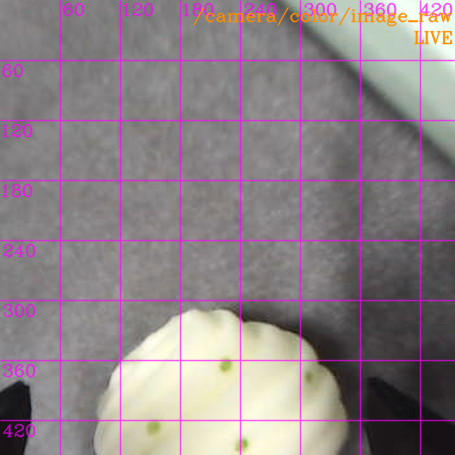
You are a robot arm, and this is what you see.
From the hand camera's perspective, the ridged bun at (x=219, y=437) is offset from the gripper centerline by 0.1 inches down.
